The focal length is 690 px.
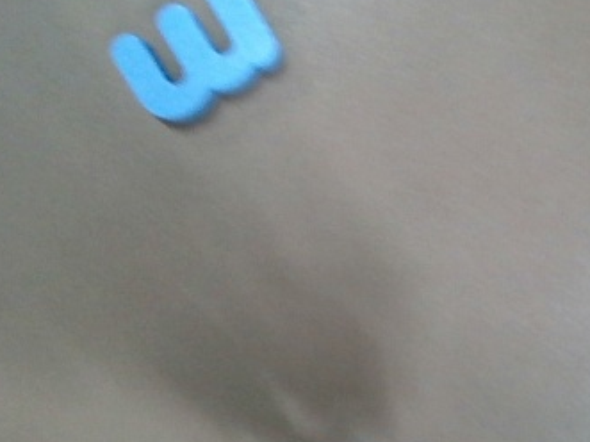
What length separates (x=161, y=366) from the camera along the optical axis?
0.193 meters

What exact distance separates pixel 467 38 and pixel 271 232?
72 mm

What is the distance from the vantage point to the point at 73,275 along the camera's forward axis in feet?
0.636

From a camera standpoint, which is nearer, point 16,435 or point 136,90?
point 136,90

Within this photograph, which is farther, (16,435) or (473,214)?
(16,435)

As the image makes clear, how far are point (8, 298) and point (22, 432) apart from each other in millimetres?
37

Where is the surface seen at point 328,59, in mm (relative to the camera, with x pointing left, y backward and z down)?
(-9, -180, -41)

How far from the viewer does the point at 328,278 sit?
185 millimetres

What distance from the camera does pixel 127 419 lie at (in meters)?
0.196

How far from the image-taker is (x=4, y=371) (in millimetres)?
199

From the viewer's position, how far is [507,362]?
0.182 metres

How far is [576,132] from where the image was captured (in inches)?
6.83

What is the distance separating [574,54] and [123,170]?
12.1 cm

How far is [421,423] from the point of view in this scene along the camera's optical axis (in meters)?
0.186

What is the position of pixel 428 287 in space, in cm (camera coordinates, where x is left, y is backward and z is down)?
(-3.6, -18.2, 1.8)

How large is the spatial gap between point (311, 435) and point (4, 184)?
10.5 cm

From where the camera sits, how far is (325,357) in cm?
18.8

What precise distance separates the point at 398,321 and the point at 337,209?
0.113 feet

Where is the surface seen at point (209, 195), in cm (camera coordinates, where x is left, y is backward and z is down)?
(2.2, -18.7, -0.7)

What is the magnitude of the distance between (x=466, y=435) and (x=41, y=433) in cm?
11.7
